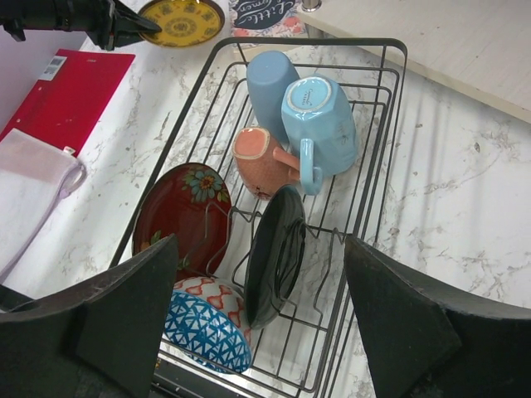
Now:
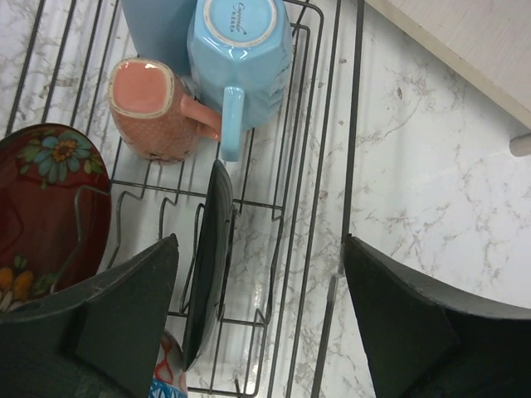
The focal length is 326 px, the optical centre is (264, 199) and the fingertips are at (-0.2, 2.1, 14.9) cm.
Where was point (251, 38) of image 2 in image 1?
[314, 106]
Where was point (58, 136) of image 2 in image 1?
[204, 172]
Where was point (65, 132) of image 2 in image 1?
[208, 170]
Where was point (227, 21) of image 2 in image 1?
[301, 99]
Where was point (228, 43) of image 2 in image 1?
[299, 111]
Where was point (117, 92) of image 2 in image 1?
[236, 145]
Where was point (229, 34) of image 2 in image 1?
[301, 106]
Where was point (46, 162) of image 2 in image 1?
[196, 187]
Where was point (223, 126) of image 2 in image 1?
[301, 166]
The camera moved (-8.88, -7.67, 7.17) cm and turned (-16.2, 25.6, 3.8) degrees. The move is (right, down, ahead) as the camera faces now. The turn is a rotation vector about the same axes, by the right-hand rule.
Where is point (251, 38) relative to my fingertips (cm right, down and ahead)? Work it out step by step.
Same point in image 1: (314, 106)
Lens distortion: small
With the camera's turn undone = (314, 106) rotated by (16.2, -25.6, -3.8) degrees = (149, -12)
Parallax in x = 149 − 251 = -102 px
Pixels from centre = 149 − 264 = -115 px
Depth = (focal length × move right − pixels from centre × move ahead) / parallax = (326 × (-8.88) − (-115) × 7.17) / (-102) = (-2894.88 − (-824.55)) / (-102) = -2070.33 / (-102) = 20.3 cm
Right of the camera = (x − centre x) × depth / focal length = (251 − 264) × 20.3 / 326 = -0.8 cm
Down from the camera = (y − centre y) × depth / focal length = (38 − 199) × 20.3 / 326 = -10.0 cm
Offset = (right, down, depth) − fingertips = (-0.8, -10.0, 20.3) − (-0.2, 2.1, 14.9) = (-0.6, -12.1, 5.4) cm
Between the fingers? no
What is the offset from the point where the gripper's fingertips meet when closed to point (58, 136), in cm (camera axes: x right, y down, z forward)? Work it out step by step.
Same point in image 1: (204, 172)
Lens distortion: small
With the camera's turn undone = (204, 172) rotated by (16.2, -25.6, -3.8) degrees = (7, 66)
Parallax in y = 66 − 136 = -70 px
Pixels from centre = 66 − 199 = -133 px
Depth = (focal length × move down − pixels from centre × move ahead) / parallax = (326 × (-7.67) − (-133) × 7.17) / (-70) = (-2500.42 − (-953.61)) / (-70) = -1546.81 / (-70) = 22.1 cm
Right of the camera ≈ -14.1 cm
Down from the camera ≈ -4.4 cm
Offset = (right, down, depth) − fingertips = (-14.1, -4.4, 22.1) − (-0.2, 2.1, 14.9) = (-13.9, -6.5, 7.2) cm
Between the fingers? no
